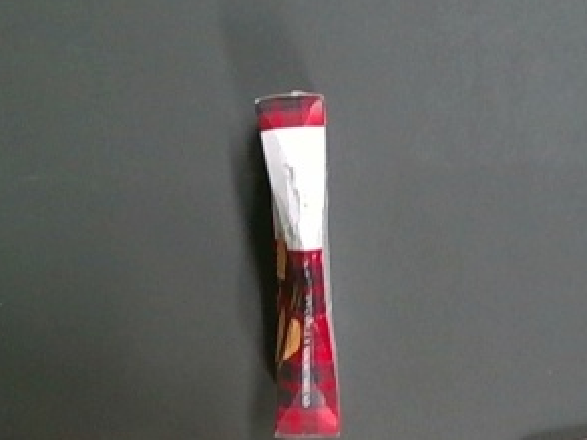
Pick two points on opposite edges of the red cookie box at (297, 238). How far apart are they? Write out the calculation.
Actual span ≈ 21.1 cm
Endpoints: (290, 95), (307, 438)
Span in pixels = √((307 − 290)² + (438 − 95)²) = 343 px
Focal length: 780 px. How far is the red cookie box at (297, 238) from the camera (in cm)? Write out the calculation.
Depth = focal length × actual span / span in pixels = 780 × 21.1 / 343 = 48.0 cm
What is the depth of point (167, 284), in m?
0.575
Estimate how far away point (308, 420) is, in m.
0.491
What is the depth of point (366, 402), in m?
0.595
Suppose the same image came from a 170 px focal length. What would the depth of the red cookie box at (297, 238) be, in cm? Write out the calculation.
Depth = focal length × actual span / span in pixels = 170 × 21.1 / 343 = 10.5 cm
